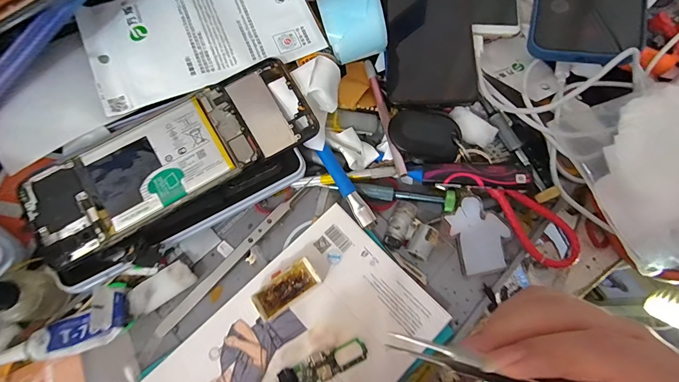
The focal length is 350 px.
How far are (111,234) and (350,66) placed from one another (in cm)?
23.3

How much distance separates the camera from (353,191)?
0.911 feet

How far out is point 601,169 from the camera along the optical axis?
0.28 meters

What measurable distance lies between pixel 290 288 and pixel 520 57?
0.29 m

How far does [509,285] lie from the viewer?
277 mm

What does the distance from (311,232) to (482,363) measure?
0.496ft

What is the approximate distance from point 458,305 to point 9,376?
31.7 cm

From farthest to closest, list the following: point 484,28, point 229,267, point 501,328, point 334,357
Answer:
1. point 484,28
2. point 229,267
3. point 334,357
4. point 501,328

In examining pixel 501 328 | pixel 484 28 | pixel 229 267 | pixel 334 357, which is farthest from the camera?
pixel 484 28

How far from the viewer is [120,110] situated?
0.889 ft

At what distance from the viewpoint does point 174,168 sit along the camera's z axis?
25.5 centimetres

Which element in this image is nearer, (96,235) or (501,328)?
(501,328)

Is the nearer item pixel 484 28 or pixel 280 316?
pixel 280 316

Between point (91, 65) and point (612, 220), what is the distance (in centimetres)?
42.1

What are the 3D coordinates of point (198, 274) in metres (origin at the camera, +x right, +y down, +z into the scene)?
(-0.108, 0.064, 0.271)

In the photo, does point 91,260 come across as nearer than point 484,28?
Yes

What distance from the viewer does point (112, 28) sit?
28.3 cm

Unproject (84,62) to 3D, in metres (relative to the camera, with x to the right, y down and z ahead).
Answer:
(-0.199, -0.100, 0.275)

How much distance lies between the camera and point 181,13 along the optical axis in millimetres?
290

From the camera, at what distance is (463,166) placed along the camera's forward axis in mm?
274

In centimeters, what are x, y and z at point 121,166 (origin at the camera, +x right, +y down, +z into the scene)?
(-15.6, -1.7, 25.2)

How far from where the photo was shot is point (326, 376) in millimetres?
239
